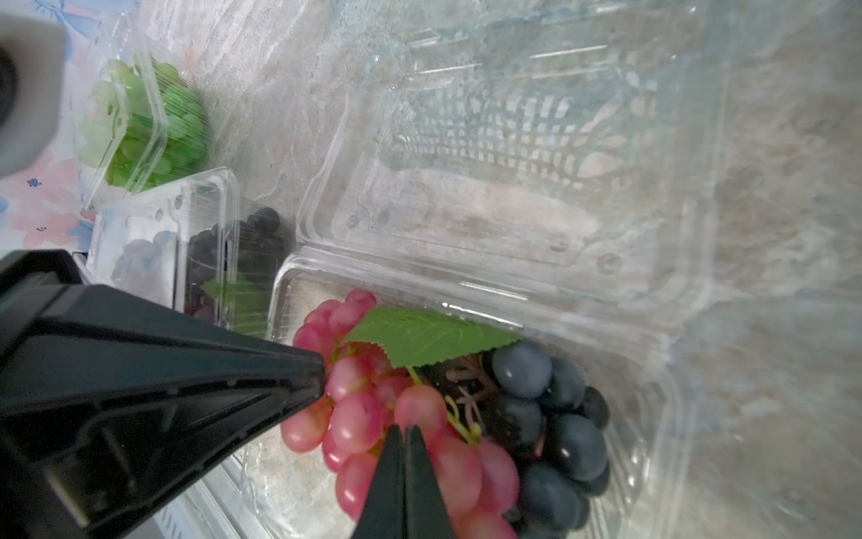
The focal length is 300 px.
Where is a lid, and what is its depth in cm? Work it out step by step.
Position in the image: (519, 165)
Edges: (341, 126), (716, 161)
Size in the image = sqrt((716 - 341)^2 + (161 - 126)^2) = 377 px
Physical size ≈ 22.5 cm
Depth = focal length * physical size / size in the image = 300 * 22.5 / 377 = 17.9 cm
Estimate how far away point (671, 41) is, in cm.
14.3
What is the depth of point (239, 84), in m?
0.314
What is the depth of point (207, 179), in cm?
19.9
